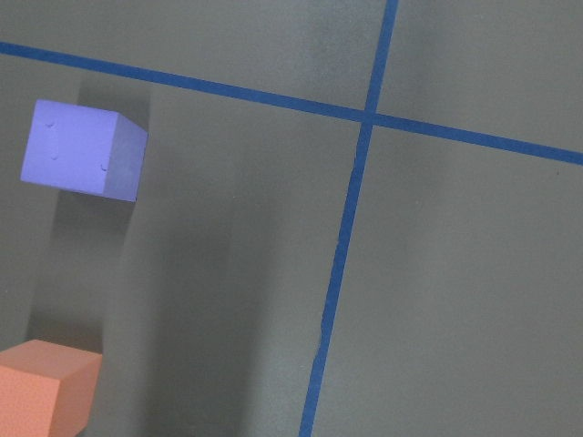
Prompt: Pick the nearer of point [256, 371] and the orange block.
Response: orange block

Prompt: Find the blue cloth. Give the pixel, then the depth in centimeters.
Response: no blue cloth in this image

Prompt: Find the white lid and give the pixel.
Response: no white lid in this image

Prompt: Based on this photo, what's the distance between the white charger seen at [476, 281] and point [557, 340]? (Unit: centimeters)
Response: no white charger in this image

